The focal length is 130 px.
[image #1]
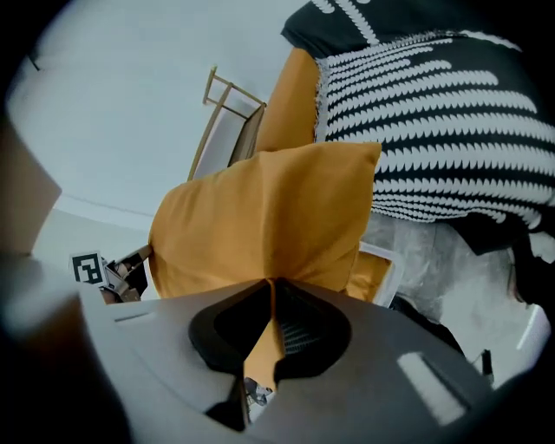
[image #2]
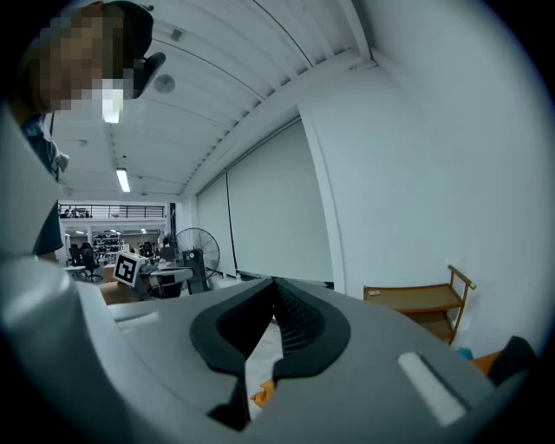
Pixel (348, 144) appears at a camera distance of 93.3 centimetres.
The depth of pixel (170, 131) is 155.6 centimetres.
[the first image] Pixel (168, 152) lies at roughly 62.0 centimetres from the camera.
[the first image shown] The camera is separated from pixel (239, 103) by 73.0 centimetres.
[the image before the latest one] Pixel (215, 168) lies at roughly 83.1 centimetres from the camera.
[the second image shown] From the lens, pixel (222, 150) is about 212.8 centimetres away.
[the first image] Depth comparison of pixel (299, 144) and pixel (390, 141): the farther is pixel (299, 144).
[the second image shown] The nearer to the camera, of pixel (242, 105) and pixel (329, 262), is pixel (329, 262).
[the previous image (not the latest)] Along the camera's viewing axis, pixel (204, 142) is 49.5 centimetres out.
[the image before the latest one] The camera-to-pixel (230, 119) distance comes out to 78.2 centimetres.
